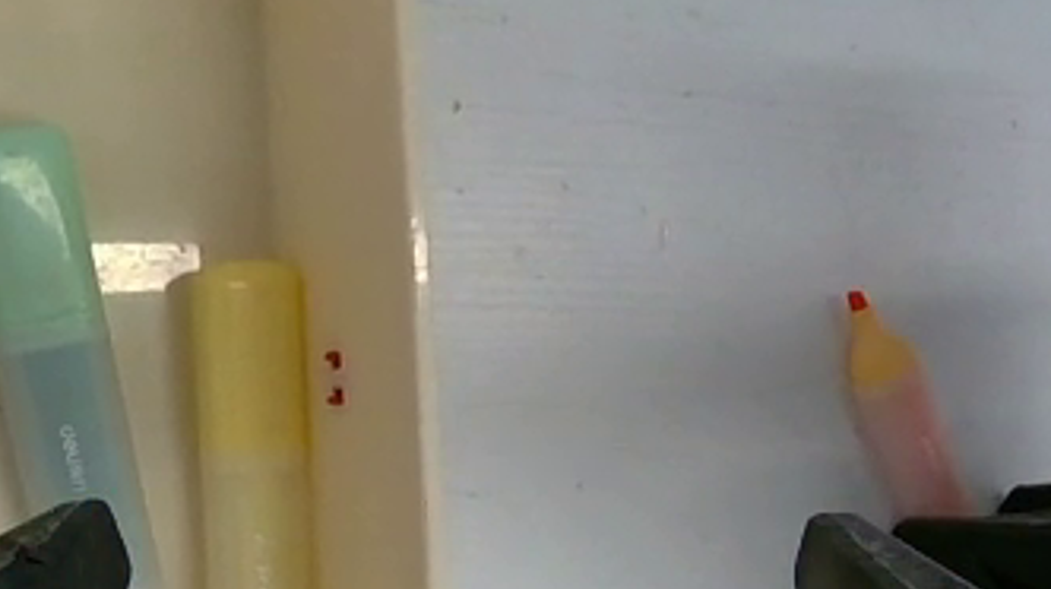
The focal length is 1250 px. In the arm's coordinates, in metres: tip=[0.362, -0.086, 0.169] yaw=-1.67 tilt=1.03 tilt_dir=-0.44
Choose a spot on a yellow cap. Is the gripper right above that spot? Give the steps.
Yellow cap: pixel (245, 299)
Where the gripper would land: (163, 505)
Error right in the image ≈ 0.013 m
Error up in the image ≈ 0.045 m
Image right, in the arm's axes = (cos(yaw), sin(yaw)) = (cos(-1.67), sin(-1.67)) = (-0.099, -0.995)
Image up, in the arm's axes = (-sin(yaw), cos(yaw)) = (0.995, -0.099)
Move = error right × image right + error up × image up = 0.013 × (-0.099, -0.995) + 0.045 × (0.995, -0.099) = (0.043, -0.017) m
Target = tip + move = (0.362, -0.086) + (0.043, -0.017) = (0.405, -0.103) m
Distance to move = √(0.043² + (-0.017)²) = 0.046 m
Lined up (within 0.02 m)? 0.046 ≥ 0.02, so no
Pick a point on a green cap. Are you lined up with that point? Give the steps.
Green cap: pixel (26, 251)
Where the gripper would land: (163, 505)
Error right in the image ≈ -0.033 m
Error up in the image ≈ 0.052 m
Image right, in the arm's axes = (cos(yaw), sin(yaw)) = (cos(-1.67), sin(-1.67)) = (-0.099, -0.995)
Image up, in the arm's axes = (-sin(yaw), cos(yaw)) = (0.995, -0.099)
Move = error right × image right + error up × image up = -0.033 × (-0.099, -0.995) + 0.052 × (0.995, -0.099) = (0.055, 0.028) m
Target = tip + move = (0.362, -0.086) + (0.055, 0.028) = (0.417, -0.058) m
Distance to move = √(0.055² + 0.028²) = 0.062 m
Lined up (within 0.02 m)? 0.062 ≥ 0.02, so no
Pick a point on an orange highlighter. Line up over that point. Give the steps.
Orange highlighter: pixel (897, 416)
Where the gripper would land: (163, 505)
Error right in the image ≈ 0.222 m
Error up in the image ≈ 0.024 m
Image right, in the arm's axes = (cos(yaw), sin(yaw)) = (cos(-1.67), sin(-1.67)) = (-0.099, -0.995)
Image up, in the arm's axes = (-sin(yaw), cos(yaw)) = (0.995, -0.099)
Move = error right × image right + error up × image up = 0.222 × (-0.099, -0.995) + 0.024 × (0.995, -0.099) = (0.002, -0.223) m
Target = tip + move = (0.362, -0.086) + (0.002, -0.223) = (0.364, -0.309) m
Distance to move = √(0.002² + (-0.223)²) = 0.223 m
Already lined up (within 0.02 m)? 0.223 ≥ 0.02, so no
